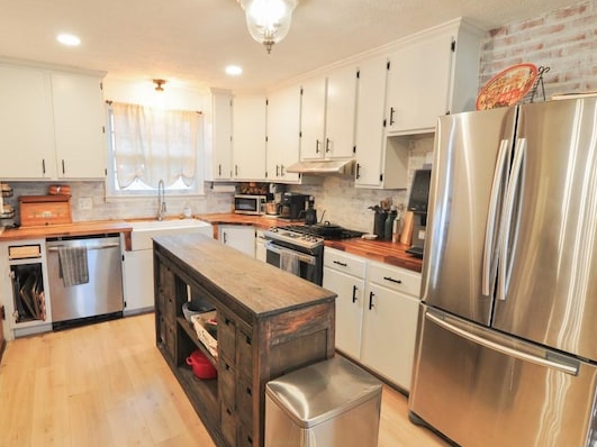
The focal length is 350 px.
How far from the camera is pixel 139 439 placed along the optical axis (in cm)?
193

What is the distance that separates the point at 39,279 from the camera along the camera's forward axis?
3073 millimetres

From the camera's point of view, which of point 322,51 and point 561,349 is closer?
point 561,349

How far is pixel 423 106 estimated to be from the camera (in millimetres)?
2531

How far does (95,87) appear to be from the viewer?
3.36 meters

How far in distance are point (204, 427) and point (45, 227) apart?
8.32 ft

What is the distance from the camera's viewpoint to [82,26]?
231 centimetres

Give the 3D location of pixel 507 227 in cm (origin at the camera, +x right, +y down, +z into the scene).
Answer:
(98, 2, 169)

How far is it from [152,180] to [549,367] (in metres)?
3.99

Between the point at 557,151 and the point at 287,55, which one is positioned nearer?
the point at 557,151

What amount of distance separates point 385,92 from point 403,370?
207cm

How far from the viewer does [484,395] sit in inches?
71.9

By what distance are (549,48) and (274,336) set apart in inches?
94.0

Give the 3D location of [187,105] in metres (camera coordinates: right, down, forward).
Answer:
(-1.39, -1.47, 4.25)

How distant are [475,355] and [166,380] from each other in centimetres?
205

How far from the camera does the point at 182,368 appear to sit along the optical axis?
2.48 meters

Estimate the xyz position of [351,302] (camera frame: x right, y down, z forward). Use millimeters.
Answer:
(409, 623, 2742)

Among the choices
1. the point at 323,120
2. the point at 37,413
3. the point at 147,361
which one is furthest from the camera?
the point at 323,120

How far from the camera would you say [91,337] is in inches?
120

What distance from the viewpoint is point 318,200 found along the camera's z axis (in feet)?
13.1

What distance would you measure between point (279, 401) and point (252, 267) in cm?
89

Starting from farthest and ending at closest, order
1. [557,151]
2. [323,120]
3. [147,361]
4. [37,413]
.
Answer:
1. [323,120]
2. [147,361]
3. [37,413]
4. [557,151]

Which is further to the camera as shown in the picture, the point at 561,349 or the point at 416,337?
the point at 416,337
